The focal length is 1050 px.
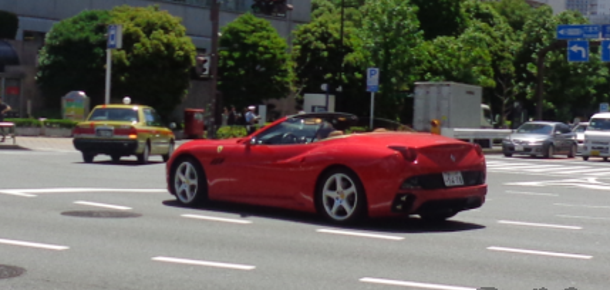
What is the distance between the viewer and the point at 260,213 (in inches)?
543

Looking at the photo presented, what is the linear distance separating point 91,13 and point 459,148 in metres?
37.0

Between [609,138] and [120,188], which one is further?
[609,138]

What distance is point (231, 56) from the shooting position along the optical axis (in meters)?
52.4

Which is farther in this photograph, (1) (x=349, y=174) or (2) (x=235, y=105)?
(2) (x=235, y=105)

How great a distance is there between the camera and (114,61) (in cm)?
4501

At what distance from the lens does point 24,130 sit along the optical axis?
42.5 meters

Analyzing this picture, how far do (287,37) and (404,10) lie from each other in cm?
1685

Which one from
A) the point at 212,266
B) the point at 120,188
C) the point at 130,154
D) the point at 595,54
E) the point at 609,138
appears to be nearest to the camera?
the point at 212,266

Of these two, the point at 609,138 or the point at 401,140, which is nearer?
the point at 401,140

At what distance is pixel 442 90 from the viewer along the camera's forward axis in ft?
153

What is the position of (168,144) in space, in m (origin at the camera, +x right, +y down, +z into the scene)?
(-3.57, -0.02, 27.33)

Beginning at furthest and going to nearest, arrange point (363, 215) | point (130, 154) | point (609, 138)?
point (609, 138) → point (130, 154) → point (363, 215)

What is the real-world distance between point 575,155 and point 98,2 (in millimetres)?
26138

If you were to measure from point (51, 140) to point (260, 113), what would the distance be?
10.2m

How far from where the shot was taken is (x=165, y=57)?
153 feet

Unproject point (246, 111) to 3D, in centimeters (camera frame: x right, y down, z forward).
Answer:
(-285, -163, 5107)

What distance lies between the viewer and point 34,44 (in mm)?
49602

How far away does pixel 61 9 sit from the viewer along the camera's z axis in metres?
53.7

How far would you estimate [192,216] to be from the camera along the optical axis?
1331 centimetres

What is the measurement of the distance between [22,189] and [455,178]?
7.31 meters

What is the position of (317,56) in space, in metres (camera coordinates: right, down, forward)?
(0.71, -4.93, 57.91)

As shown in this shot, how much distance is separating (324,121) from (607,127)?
3075 centimetres
